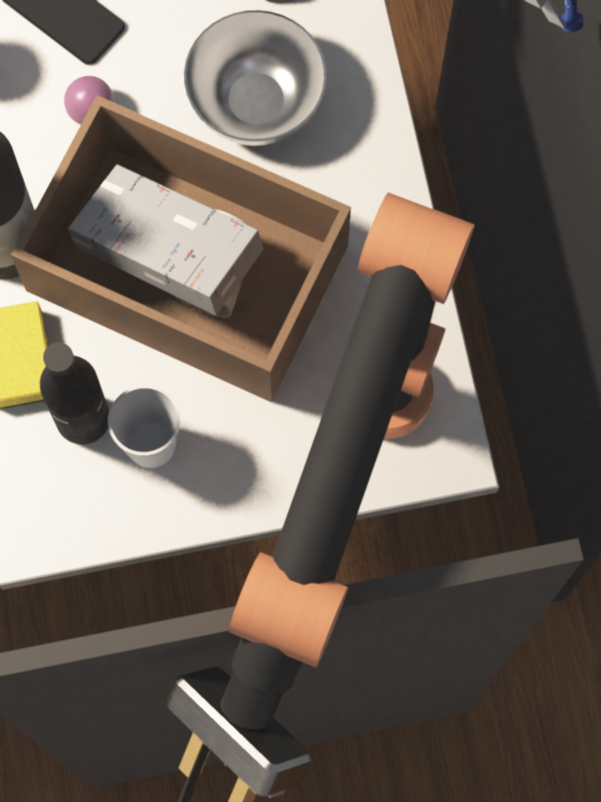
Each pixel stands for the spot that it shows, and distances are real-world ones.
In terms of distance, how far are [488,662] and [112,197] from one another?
73.5 cm

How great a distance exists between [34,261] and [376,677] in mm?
638

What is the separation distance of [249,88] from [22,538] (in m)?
0.57

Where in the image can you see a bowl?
(255, 77)

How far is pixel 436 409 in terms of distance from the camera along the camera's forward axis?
2.14 meters

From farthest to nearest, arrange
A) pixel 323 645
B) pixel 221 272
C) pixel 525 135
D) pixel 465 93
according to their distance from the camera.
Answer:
pixel 465 93
pixel 525 135
pixel 221 272
pixel 323 645

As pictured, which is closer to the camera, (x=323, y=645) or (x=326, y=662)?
(x=323, y=645)

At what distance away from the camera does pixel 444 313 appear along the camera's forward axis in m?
2.17

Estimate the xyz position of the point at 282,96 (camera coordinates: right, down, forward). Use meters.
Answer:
(-0.021, -0.345, 2.230)

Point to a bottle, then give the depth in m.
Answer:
[73, 395], 1.973 m

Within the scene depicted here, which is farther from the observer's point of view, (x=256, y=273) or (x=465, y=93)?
(x=465, y=93)

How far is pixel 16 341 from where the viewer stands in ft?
6.96

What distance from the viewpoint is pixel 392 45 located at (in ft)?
7.39

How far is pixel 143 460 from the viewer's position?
2057mm

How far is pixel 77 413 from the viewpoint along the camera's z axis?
78.86 inches

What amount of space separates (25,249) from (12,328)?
4.08 inches

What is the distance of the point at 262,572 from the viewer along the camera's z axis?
66.08 inches

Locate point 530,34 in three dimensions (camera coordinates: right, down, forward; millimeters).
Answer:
(274, -436, 2341)

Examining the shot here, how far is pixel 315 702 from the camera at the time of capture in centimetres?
240.9
